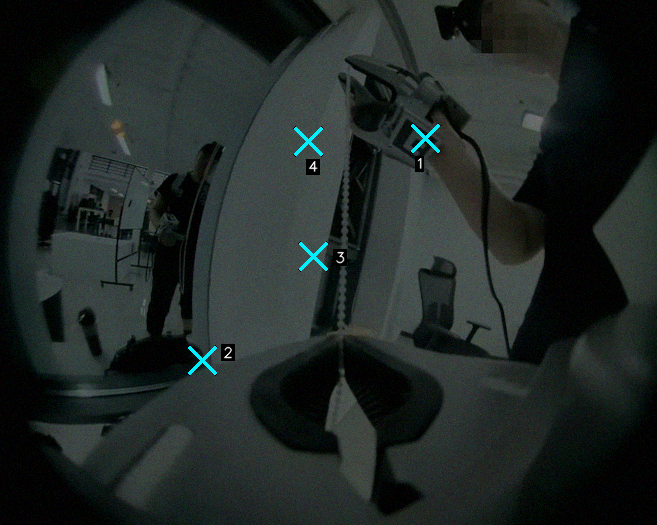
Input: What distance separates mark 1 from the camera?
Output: approx. 0.143 metres
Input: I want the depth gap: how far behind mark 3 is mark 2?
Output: approx. 0.178 metres
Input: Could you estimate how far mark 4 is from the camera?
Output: approx. 0.204 metres
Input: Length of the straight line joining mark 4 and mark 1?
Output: approx. 0.167 metres
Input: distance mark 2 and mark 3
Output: approx. 0.632 metres
